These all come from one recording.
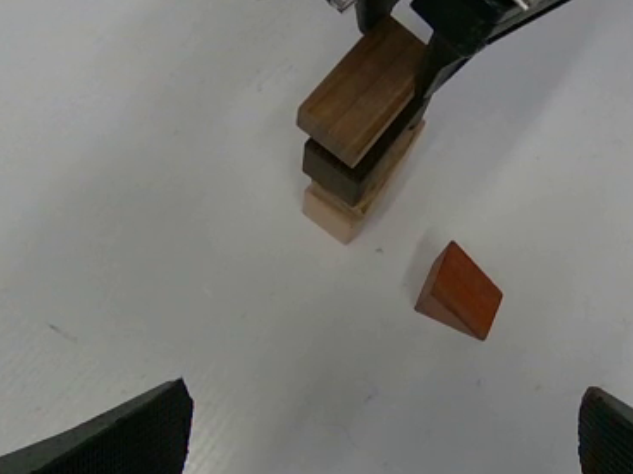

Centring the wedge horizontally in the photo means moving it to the left.
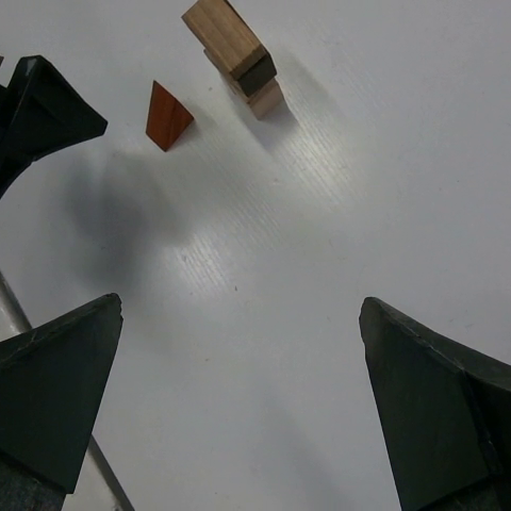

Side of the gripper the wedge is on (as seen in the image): left
